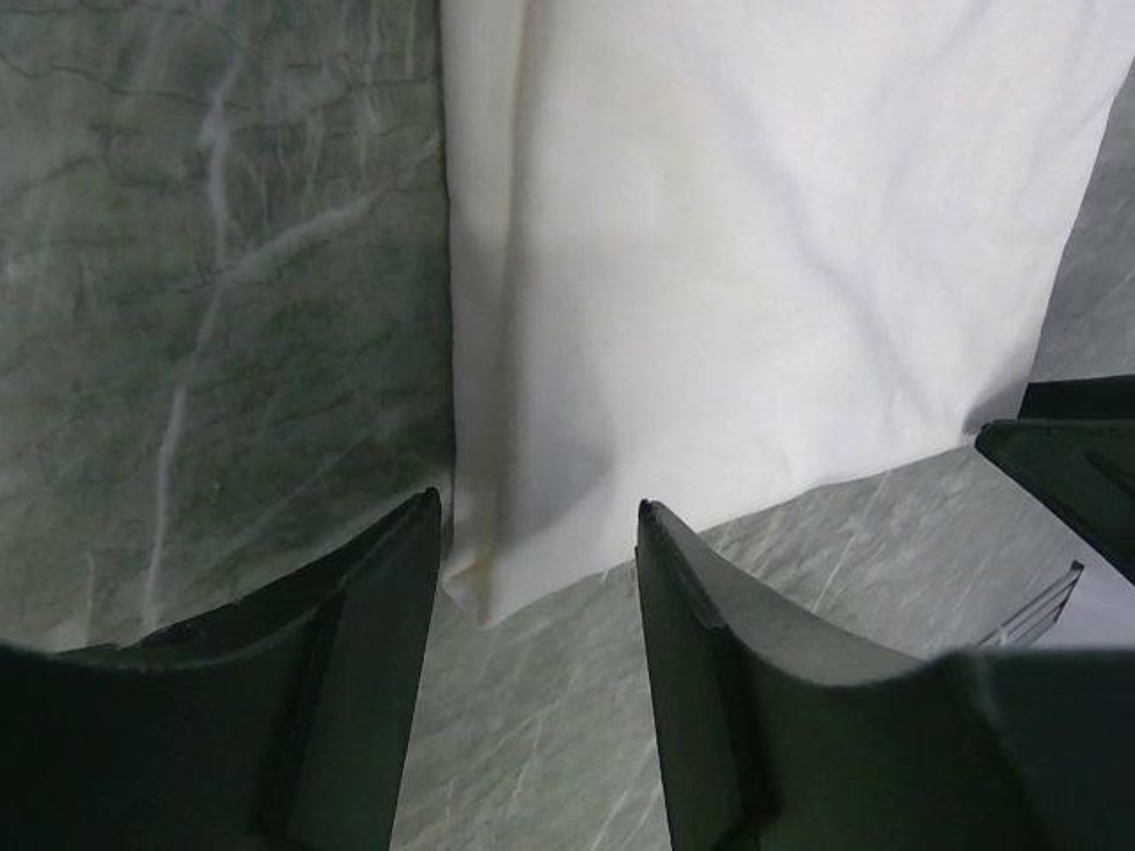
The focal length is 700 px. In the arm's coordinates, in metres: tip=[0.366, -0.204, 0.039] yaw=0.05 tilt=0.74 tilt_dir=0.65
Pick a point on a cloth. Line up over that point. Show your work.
Cloth: pixel (758, 234)
Where the gripper would land: (521, 499)
Gap right in the picture ~ 0.072 m
Gap up in the picture ~ 0.048 m
Picture right, in the arm's axes = (cos(yaw), sin(yaw)) = (cos(0.05), sin(0.05)) = (0.999, 0.050)
Picture up, in the arm's axes = (-sin(yaw), cos(yaw)) = (-0.050, 0.999)
Move = gap right * picture right + gap up * picture up = 0.072 * (0.999, 0.050) + 0.048 * (-0.050, 0.999) = (0.070, 0.052) m
New position = tip + move = (0.366, -0.204) + (0.070, 0.052) = (0.436, -0.152) m
Length of the move = sqrt(0.070**2 + 0.052**2) = 0.087 m
Already lined up (within 0.02 m)? 0.087 >= 0.02, so no
